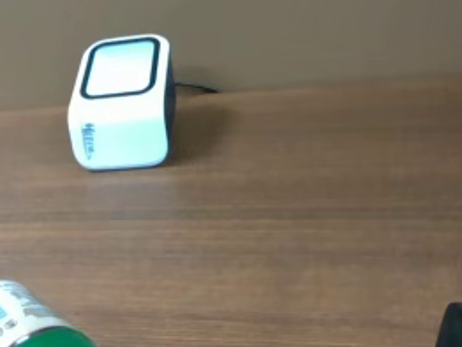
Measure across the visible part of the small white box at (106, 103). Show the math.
Physical size ~ 9.3 cm
Edges: (71, 103), (173, 103)
Size in pixels = 173 - 71 = 102 px
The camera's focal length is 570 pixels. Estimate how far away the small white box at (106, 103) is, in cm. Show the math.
Distance from the camera = focal length * physical size / size in pixels = 570 * 9.3 / 102 = 52.0 cm
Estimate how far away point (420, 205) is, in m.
0.40
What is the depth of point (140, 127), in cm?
49.8
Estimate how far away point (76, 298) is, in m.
0.38
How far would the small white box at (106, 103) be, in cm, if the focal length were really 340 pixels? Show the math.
Distance from the camera = focal length * physical size / size in pixels = 340 * 9.3 / 102 = 31.0 cm
